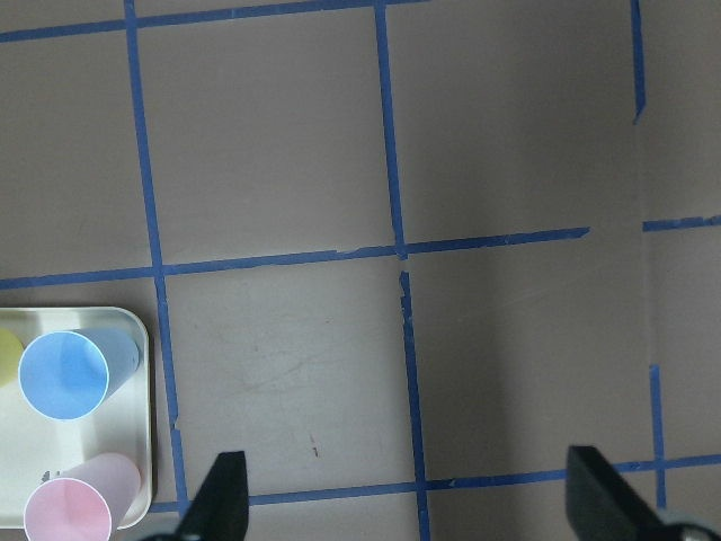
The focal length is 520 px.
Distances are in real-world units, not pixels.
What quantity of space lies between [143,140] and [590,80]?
1.425ft

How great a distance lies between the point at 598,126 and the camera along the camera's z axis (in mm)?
504

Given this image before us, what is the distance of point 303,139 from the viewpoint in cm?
50.4

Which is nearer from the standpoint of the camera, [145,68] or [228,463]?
[228,463]

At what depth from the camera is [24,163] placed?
0.51m

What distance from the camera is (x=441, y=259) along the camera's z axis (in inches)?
20.11

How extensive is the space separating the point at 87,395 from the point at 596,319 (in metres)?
0.49

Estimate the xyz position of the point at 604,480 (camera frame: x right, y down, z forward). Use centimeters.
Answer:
(5.8, 5.0, 12.6)

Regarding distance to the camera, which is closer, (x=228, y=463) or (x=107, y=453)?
(x=228, y=463)

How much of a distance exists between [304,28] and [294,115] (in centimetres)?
8.2

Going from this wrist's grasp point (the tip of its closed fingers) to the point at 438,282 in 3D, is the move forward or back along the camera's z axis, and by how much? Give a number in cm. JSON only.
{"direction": "forward", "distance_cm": 35.2}

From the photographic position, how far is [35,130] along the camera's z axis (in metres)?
0.50

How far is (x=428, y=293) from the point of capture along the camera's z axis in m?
0.51

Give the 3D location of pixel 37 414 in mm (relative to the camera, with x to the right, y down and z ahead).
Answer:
(-324, 141, 518)

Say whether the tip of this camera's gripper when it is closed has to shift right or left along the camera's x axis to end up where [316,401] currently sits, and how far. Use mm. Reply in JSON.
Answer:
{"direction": "left", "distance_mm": 60}

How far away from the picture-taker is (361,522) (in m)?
0.53

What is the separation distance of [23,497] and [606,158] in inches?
26.32

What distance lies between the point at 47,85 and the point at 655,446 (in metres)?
0.69

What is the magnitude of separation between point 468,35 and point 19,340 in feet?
1.73

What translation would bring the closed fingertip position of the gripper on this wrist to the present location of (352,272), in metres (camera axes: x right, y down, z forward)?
(-0.024, -0.058, 0.351)

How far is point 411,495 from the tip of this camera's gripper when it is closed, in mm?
401

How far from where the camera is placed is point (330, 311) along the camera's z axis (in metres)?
0.51

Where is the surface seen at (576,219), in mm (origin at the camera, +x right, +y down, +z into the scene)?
(207, -52, 509)

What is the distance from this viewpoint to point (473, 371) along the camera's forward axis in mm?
517

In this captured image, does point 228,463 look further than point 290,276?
No
